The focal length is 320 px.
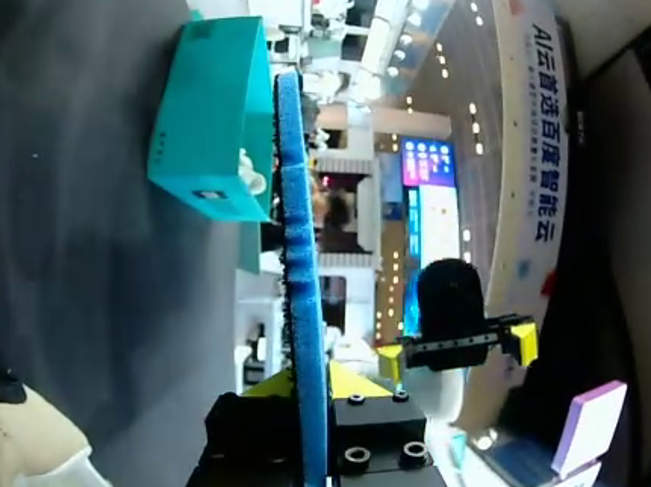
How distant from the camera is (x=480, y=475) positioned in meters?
2.875

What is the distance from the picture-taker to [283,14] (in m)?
1.168

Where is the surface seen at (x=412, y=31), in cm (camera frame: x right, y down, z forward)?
(191.7, -460.1, 566.3)

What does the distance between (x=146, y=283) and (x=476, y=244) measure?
255.04 inches

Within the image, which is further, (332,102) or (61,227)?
(332,102)

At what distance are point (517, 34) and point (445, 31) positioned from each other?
1919mm

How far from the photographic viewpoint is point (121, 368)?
12.87 inches

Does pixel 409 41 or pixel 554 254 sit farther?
pixel 409 41

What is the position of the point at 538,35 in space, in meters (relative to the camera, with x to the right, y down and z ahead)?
(3.979, -3.833, 4.010)

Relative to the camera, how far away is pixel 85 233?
266 millimetres

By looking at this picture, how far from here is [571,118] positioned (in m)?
4.143

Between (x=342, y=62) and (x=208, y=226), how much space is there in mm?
6380

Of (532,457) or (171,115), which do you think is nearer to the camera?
(171,115)

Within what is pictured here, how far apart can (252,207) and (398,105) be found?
706.5 cm

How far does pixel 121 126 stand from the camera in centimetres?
31.4

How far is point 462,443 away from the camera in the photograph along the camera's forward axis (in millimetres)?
1349

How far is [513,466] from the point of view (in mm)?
3206
